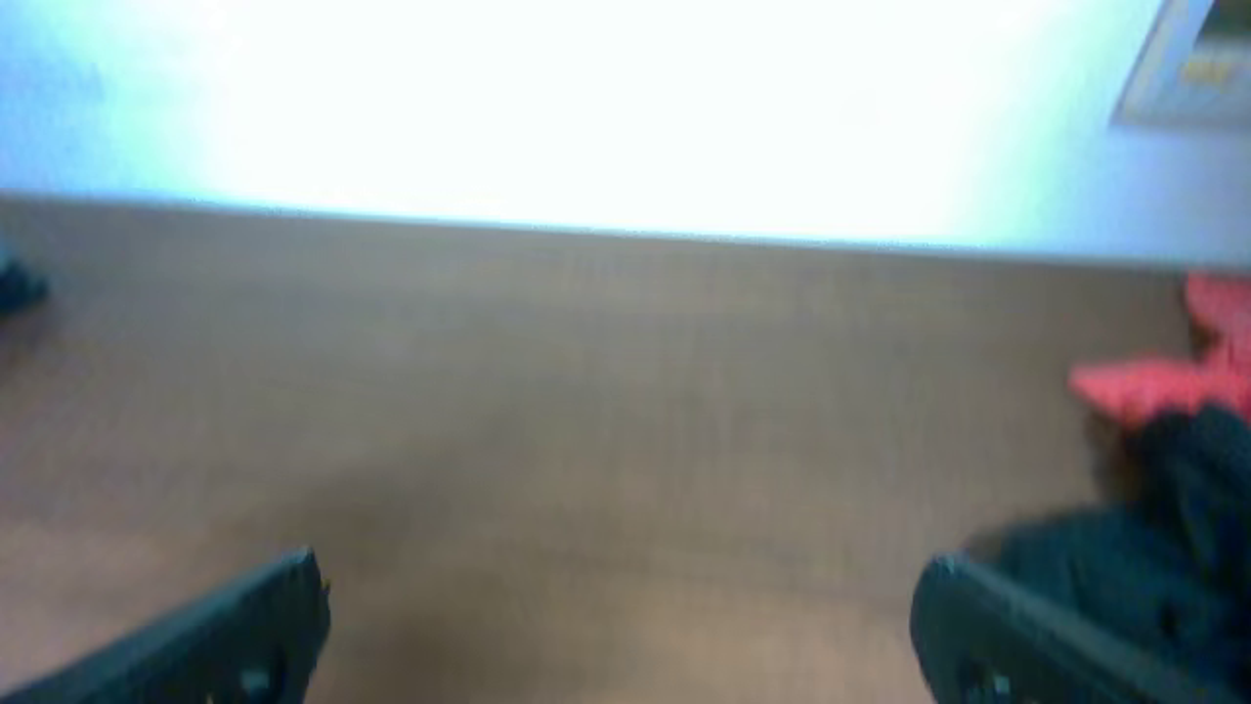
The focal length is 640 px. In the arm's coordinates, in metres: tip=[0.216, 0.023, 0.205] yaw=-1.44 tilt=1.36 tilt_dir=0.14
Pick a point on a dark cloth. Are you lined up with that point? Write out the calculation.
Dark cloth: at (1140, 564)
Where the gripper would land if lowered vertically: below the image
Gap right in the image ~ 0.266 m
Gap up in the image ~ 0.142 m
Image right, in the arm's axes = (cos(yaw), sin(yaw)) = (cos(-1.44), sin(-1.44)) = (0.130, -0.991)
Image up, in the arm's axes = (-sin(yaw), cos(yaw)) = (0.991, 0.130)
Move = gap right * image right + gap up * image up = 0.266 * (0.130, -0.991) + 0.142 * (0.991, 0.130) = (0.175, -0.245) m
New position = tip + move = (0.216, 0.023) + (0.175, -0.245) = (0.391, -0.222) m
Length of the move = sqrt(0.175**2 + (-0.245)**2) = 0.301 m
Lined up (within 0.02 m)? 0.301 >= 0.02, so no
